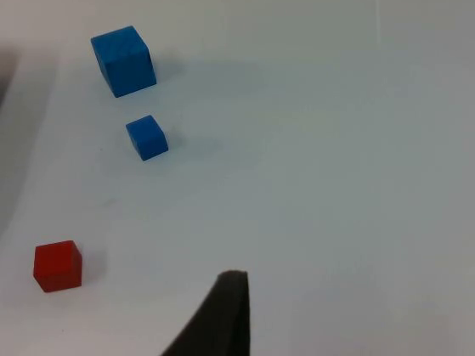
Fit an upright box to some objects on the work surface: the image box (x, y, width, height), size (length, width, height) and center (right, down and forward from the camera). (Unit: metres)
- red cube: [33, 240, 49, 52]; [0.033, 0.030, 0.029]; [-0.143, 0.074, 0.439] m
- blue cube: [126, 116, 42, 45]; [0.031, 0.030, 0.028]; [-0.091, -0.039, 0.529] m

